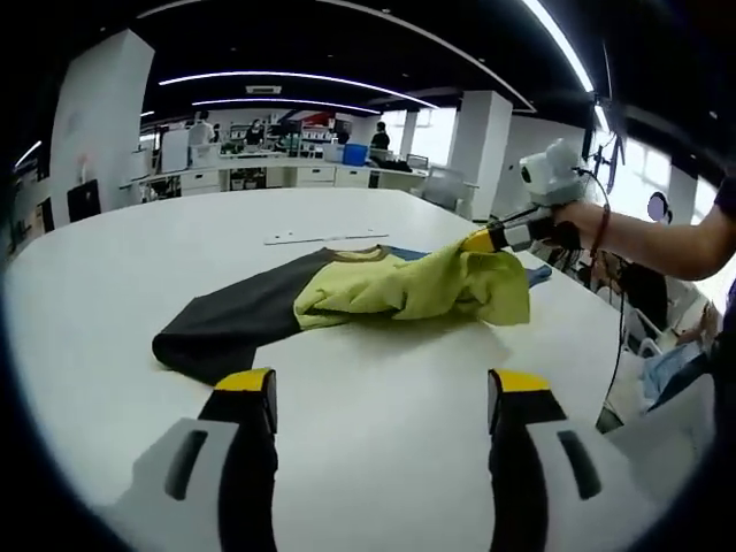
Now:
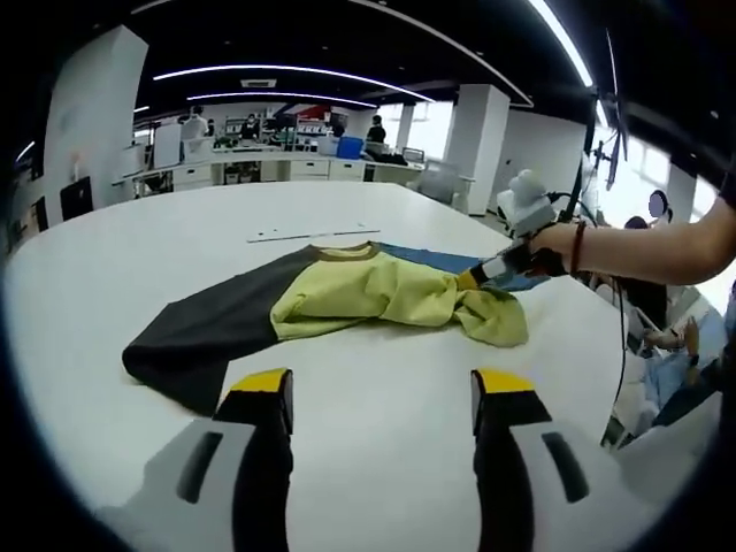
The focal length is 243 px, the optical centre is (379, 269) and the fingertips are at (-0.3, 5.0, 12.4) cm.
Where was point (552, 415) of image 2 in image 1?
[567, 414]
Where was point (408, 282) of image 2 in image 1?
[418, 281]
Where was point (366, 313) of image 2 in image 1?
[380, 308]
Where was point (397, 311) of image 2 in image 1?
[409, 307]
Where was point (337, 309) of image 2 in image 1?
[353, 304]
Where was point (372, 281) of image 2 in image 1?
[383, 280]
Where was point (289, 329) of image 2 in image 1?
[310, 320]
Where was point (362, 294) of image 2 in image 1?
[375, 292]
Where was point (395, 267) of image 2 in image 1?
[403, 268]
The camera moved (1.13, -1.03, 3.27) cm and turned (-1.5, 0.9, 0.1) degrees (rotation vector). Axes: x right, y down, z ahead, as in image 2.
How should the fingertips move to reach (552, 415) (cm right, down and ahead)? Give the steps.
Same point in image 1: (567, 414)
Lens distortion: too large to triangulate
Estimated depth: about 17.5 cm
Right of the camera: about 18.7 cm
Down from the camera: about 15.8 cm
Offset = (right, down, depth) - fingertips = (18.7, 15.8, 17.5) - (-0.3, 5.0, 12.4) = (19.0, 10.8, 5.1) cm
Is that point where the fingertips would close? no
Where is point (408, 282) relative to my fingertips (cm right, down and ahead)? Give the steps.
Same point in image 1: (418, 281)
Lens distortion: small
Corrected for the turn = (418, 281) rotated by (1.5, -0.9, -0.1) degrees = (414, 275)
Disparity in y = 275 - 282 = -7 px, too small to triangulate
Estimated depth: about 28.0 cm
Right of the camera = (x - centre x) * depth / focal length = (408 - 379) * 28.0 / 243 = 3.3 cm
Down from the camera = (y - centre y) * depth / focal length = (282 - 269) * 28.0 / 243 = 1.5 cm
Offset = (right, down, depth) - fingertips = (3.3, 1.5, 28.0) - (-0.3, 5.0, 12.4) = (3.6, -3.5, 15.6) cm
Is that point where the fingertips would close? no
